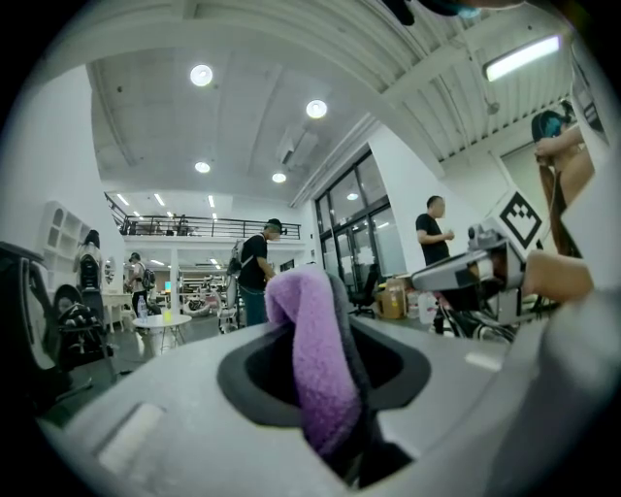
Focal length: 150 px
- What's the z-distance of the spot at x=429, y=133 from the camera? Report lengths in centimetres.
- I'd say 148.5 centimetres.
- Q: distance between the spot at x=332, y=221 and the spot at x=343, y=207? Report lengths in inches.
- Close to 29.1 inches.
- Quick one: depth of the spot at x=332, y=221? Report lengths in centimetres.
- Around 549.8 centimetres.
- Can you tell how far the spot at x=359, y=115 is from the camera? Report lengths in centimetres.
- Estimated at 353.1 centimetres.
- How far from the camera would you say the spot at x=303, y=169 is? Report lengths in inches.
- Maybe 227.8 inches.
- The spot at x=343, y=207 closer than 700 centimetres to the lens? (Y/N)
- Y
